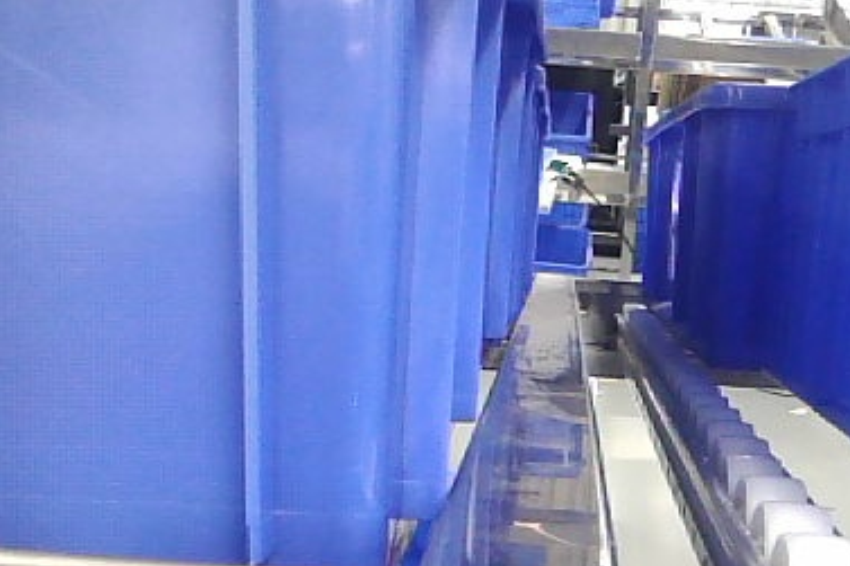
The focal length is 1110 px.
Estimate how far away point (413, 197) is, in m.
0.269
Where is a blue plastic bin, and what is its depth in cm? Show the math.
Pixel: (711, 251)
Edge pixels: (713, 364), (718, 86)
Size in the image = sqrt((718 - 713)^2 + (364 - 86)^2) = 278 px
Physical size: about 16.2 cm
Distance from the camera = focal length * physical size / size in the image = 1110 * 16.2 / 278 = 64.7 cm
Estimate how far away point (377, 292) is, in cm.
24.2
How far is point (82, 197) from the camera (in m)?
0.211
